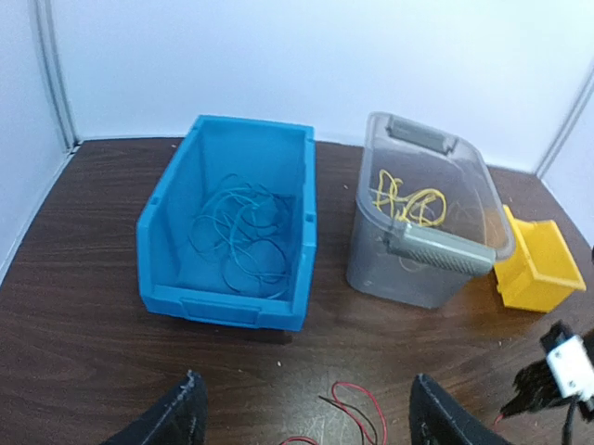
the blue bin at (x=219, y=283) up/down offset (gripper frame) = down by 0.107 m
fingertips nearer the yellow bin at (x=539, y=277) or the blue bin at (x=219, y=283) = the blue bin
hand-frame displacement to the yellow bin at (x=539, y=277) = right by 0.294 m, down by 0.097 m, forward by 0.205 m
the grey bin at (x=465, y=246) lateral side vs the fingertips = right
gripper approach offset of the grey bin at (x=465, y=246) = 0.153 m
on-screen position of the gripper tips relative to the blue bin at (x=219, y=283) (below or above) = below
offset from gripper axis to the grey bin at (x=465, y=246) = right by 0.133 m, down by 0.024 m
